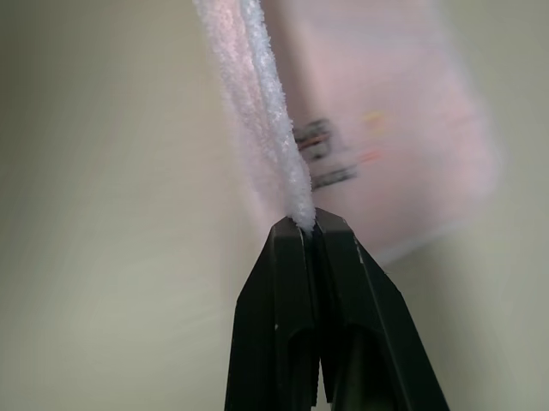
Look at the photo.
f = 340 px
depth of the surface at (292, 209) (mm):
84
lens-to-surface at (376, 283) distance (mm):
65
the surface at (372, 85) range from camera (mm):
185
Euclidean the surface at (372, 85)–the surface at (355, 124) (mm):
26
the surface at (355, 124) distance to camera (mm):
180
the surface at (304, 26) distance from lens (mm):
184
